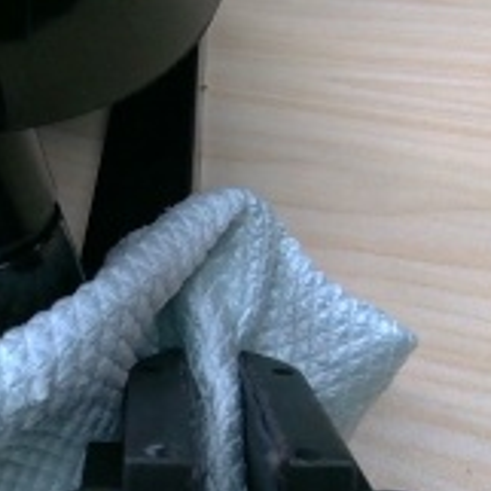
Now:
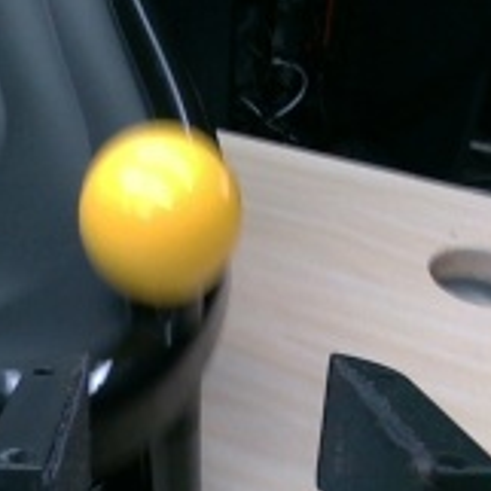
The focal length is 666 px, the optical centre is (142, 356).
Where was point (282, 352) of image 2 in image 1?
[330, 95]
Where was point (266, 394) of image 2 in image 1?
[318, 142]
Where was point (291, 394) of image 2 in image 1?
[350, 137]
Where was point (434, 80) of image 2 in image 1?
out of view
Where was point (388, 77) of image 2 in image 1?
out of view
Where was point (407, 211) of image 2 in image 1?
out of view
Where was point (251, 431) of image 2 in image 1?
[305, 184]
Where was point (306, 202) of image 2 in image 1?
out of view
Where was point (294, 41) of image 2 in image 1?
out of view
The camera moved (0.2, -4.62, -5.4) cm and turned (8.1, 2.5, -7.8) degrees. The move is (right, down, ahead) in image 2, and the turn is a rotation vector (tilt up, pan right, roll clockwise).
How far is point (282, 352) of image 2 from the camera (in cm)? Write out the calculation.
Match in image 1: (330, 95)
Lens distortion: small
Corrected for the turn = (330, 95) rotated by (-8.1, -2.5, 7.8) degrees = (318, 225)
Disparity in y = 225 − 352 = -127 px
Pixels from centre = 225 − 356 = -131 px
Depth = (focal length × move down − pixels from centre × move ahead) ÷ disparity = (666 × (-4.62) − (-131) × (-5.4)) ÷ (-127) = (-3076.92 − 707.4) ÷ (-127) = -3784.32 ÷ (-127) = 29.8 cm
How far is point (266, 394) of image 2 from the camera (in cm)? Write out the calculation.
Match in image 1: (318, 142)
Lens distortion: small
Corrected for the turn = (318, 142) rotated by (-8.1, -2.5, 7.8) degrees = (302, 266)
Disparity in y = 266 − 394 = -128 px
Pixels from centre = 266 − 356 = -90 px
Depth = (focal length × move down − pixels from centre × move ahead) ÷ disparity = (666 × (-4.62) − (-90) × (-5.4)) ÷ (-128) = (-3076.92 − 486) ÷ (-128) = -3562.92 ÷ (-128) = 27.8 cm
